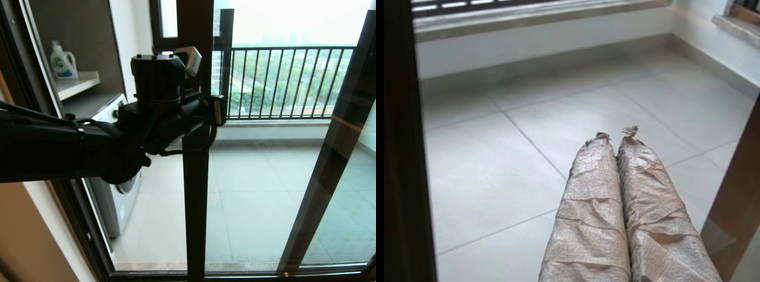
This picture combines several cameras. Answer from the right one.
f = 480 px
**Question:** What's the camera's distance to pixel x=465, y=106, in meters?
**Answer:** 2.01

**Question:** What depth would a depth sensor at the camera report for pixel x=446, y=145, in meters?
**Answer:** 1.83

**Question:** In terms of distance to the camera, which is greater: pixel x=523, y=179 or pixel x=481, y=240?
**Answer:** pixel x=523, y=179

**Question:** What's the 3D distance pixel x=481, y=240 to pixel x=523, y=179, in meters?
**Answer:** 0.33

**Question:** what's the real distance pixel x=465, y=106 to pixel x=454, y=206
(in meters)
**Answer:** 0.55

